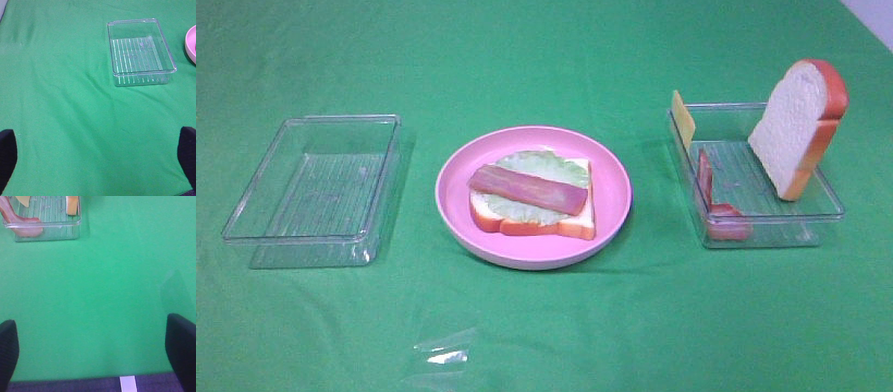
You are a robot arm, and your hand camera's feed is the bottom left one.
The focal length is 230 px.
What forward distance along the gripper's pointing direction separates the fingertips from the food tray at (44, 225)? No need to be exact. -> 0.30 metres
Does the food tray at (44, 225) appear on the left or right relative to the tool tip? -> left
